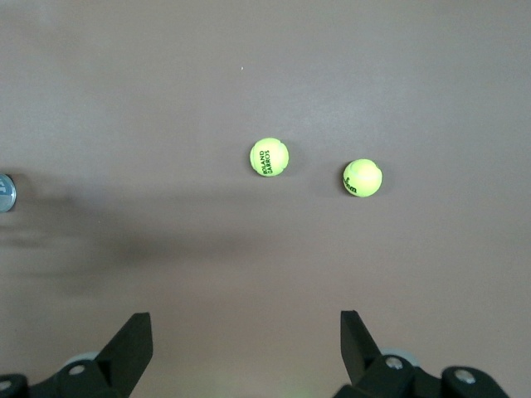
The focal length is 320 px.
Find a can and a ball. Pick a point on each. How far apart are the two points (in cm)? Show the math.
Can: pixel (8, 191), depth ~ 61.3 cm
Ball: pixel (270, 157), depth ~ 54.9 cm
Difference across the image ~ 50.6 cm
Depth difference = 61.3 - 54.9 = 6.4 cm
Total distance = sqrt(difference across the image**2 + depth difference**2) = sqrt(50.6**2 + 6.4**2) = 51.0 cm
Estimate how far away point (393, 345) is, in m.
0.665
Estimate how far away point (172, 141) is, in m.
0.607
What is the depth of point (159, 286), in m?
0.656
